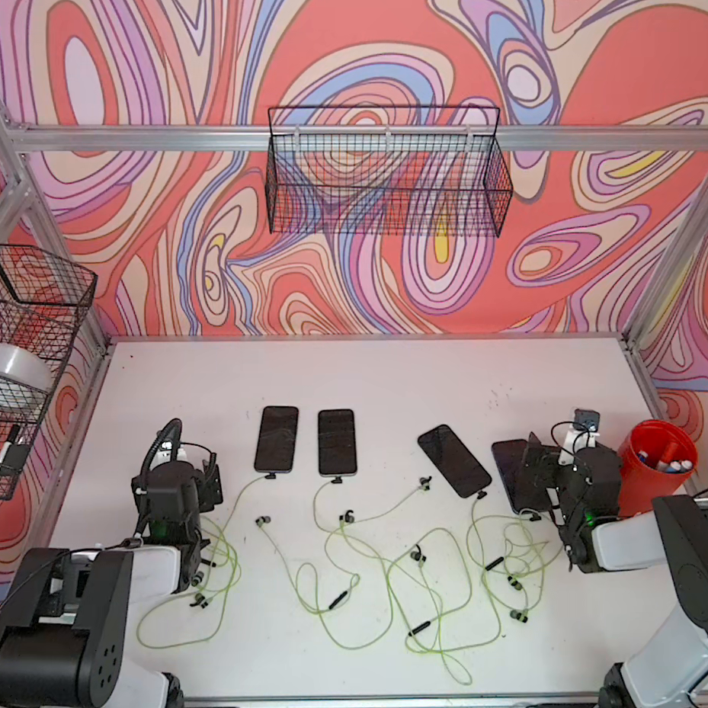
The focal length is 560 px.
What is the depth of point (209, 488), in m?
0.864
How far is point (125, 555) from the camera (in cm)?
50.0
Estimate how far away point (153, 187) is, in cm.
99.7
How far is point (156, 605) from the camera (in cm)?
85.1
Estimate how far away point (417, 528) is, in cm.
94.8
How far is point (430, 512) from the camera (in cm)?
96.9
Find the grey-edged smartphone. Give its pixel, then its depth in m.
(335, 427), 1.075 m
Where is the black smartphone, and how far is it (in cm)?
(464, 474), 101.6 cm
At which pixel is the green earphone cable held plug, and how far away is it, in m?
(523, 616), 0.848 m
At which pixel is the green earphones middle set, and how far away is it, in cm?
(431, 592), 87.8 cm
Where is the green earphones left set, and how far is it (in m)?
(360, 613), 0.863 m
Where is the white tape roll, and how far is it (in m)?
(10, 363), 0.751 m
